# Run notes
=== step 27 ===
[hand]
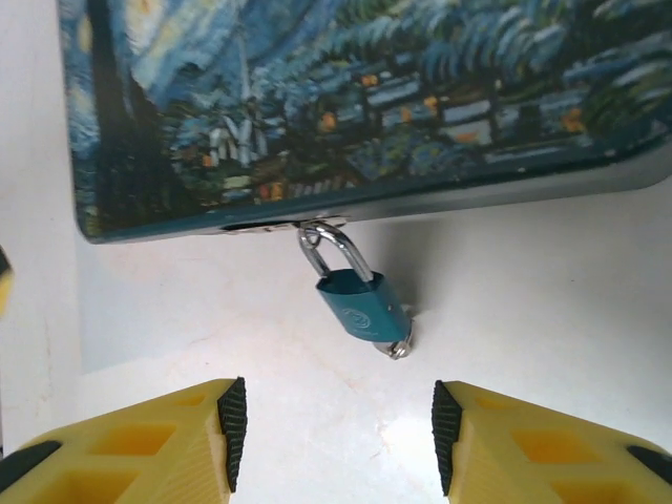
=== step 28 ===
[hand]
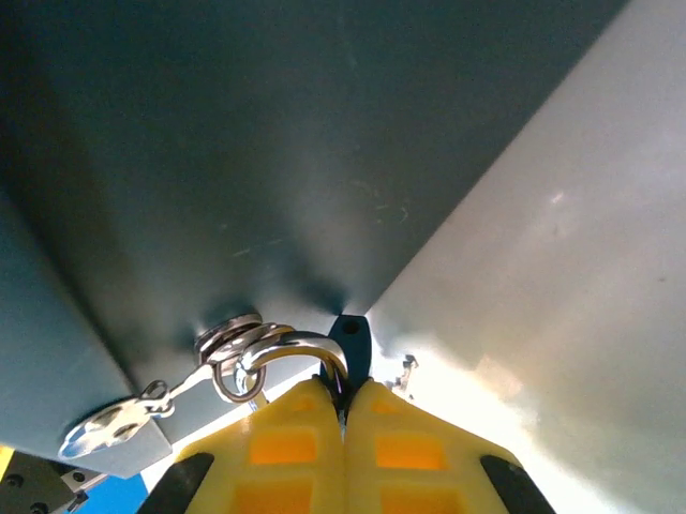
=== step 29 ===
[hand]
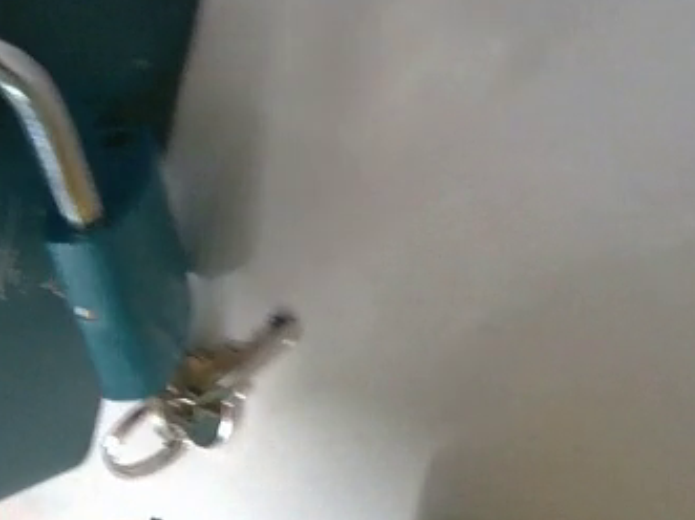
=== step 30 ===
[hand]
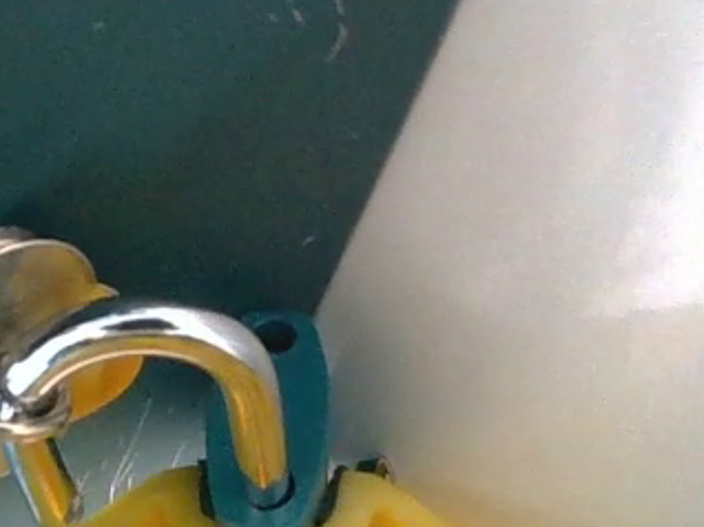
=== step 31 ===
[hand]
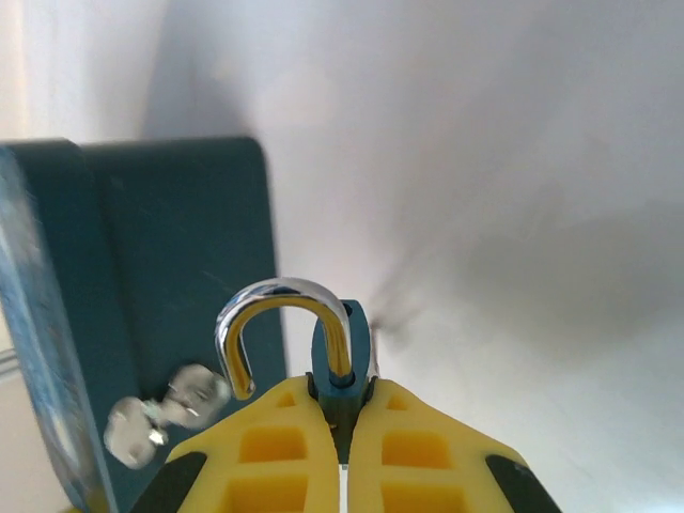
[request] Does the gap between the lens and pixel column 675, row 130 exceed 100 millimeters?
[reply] No.
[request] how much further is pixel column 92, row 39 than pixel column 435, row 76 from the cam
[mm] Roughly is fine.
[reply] Approximately 134 millimeters.
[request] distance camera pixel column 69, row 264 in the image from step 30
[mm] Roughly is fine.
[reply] Approximately 75 millimeters.
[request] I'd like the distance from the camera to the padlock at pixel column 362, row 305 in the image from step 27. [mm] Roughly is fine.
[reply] Approximately 128 millimeters.
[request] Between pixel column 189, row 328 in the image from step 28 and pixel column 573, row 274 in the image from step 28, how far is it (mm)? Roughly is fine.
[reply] Approximately 63 millimeters.
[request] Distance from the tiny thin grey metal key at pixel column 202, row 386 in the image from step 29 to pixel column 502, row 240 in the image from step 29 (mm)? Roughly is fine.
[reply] Approximately 47 millimeters.
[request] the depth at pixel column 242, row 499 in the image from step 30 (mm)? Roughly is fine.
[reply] Approximately 83 millimeters.
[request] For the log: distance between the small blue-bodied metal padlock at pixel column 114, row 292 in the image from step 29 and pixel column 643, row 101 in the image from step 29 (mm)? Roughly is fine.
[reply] Approximately 57 millimeters.
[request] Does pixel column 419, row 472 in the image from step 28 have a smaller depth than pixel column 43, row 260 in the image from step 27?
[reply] Yes.
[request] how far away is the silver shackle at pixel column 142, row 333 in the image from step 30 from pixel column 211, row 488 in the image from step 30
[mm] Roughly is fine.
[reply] Approximately 20 millimeters.
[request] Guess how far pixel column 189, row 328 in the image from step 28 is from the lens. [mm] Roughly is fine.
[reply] Approximately 72 millimeters.
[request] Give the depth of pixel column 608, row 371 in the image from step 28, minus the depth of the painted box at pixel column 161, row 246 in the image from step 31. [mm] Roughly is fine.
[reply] -58 millimeters.
